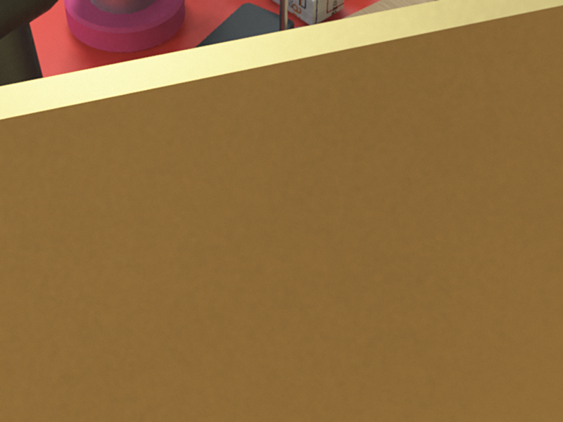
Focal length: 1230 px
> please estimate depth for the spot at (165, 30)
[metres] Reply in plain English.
It's roughly 1.37 m from the lens.
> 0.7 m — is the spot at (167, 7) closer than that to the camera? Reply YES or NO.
NO.
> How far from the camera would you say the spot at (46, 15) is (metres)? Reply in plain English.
Maybe 1.42 m.
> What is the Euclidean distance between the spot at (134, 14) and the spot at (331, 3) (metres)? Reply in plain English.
approx 0.22 m
